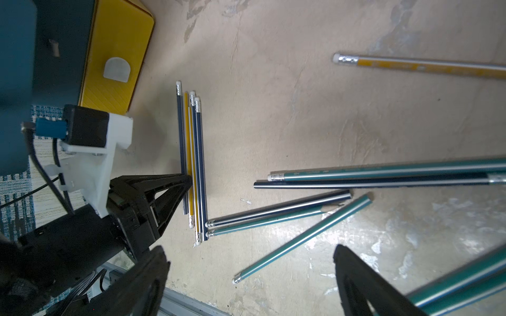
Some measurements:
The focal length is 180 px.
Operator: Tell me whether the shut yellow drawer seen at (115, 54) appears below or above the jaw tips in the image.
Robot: Above.
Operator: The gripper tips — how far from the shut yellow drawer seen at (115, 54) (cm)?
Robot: 34.9 cm.
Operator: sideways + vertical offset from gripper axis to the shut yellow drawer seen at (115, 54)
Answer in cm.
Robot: Left 21.7 cm, up 9.7 cm.
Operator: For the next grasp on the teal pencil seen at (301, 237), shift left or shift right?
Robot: Right.
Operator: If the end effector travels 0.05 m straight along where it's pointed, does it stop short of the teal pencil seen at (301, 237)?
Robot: Yes.
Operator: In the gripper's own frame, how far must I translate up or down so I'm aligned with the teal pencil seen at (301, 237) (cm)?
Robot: Down 6.1 cm.
